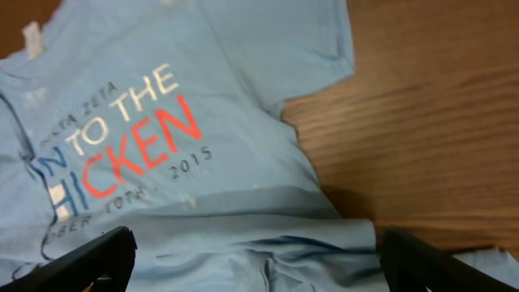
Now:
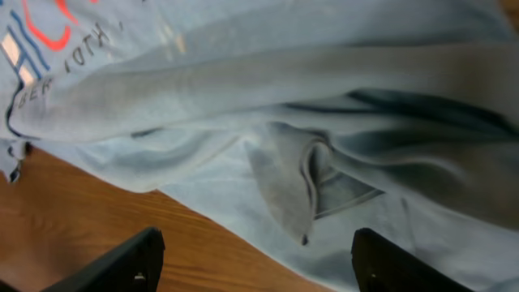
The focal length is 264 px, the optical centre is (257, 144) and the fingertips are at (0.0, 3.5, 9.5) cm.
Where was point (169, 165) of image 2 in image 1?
[176, 274]
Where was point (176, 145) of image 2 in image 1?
[182, 262]
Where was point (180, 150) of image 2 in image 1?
[186, 264]
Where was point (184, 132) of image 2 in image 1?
[191, 254]
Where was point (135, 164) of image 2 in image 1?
[150, 276]
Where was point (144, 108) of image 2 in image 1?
[179, 241]
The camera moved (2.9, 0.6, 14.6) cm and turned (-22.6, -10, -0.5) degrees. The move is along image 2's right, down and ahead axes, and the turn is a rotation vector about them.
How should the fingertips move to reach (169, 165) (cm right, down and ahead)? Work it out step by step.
In image 1: (176, 274)
Lens distortion: small
Corrected for the turn = (176, 274) rotated by (22.6, 10, 0.5) degrees = (230, 158)
Shift in x = 230 - 169 = 61 px
Pixels from centre = 230 - 257 = -27 px
Depth = (focal length * move right - pixels from centre * move ahead) / shift = (264 * 2.9 - (-27) * 14.6) / 61 = (765.6 - (-394.2)) / 61 = 1159.8 / 61 = 19.0 cm
Right of the camera = (x - centre x) * depth / focal length = (169 - 257) * 19.0 / 264 = -6.3 cm
Down from the camera = (y - centre y) * depth / focal length = (165 - 144) * 19.0 / 264 = 1.5 cm
From the fingertips = (right, down, depth) - fingertips = (-6.3, 1.5, 19.0) - (0.0, 3.5, 9.5) = (-6.3, -2.0, 9.5) cm
Between the fingers? no
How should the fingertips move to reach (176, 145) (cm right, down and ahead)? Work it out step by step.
In image 1: (182, 262)
Lens distortion: small
Corrected for the turn = (182, 262) rotated by (22.6, 10, 0.5) degrees = (234, 148)
Shift in x = 234 - 176 = 58 px
Pixels from centre = 234 - 257 = -23 px
Depth = (focal length * move right - pixels from centre * move ahead) / shift = (264 * 2.9 - (-23) * 14.6) / 58 = (765.6 - (-335.8)) / 58 = 1101.4 / 58 = 19.0 cm
Right of the camera = (x - centre x) * depth / focal length = (176 - 257) * 19.0 / 264 = -5.8 cm
Down from the camera = (y - centre y) * depth / focal length = (145 - 144) * 19.0 / 264 = 0.1 cm
From the fingertips = (right, down, depth) - fingertips = (-5.8, 0.1, 19.0) - (0.0, 3.5, 9.5) = (-5.8, -3.4, 9.5) cm
Between the fingers? no
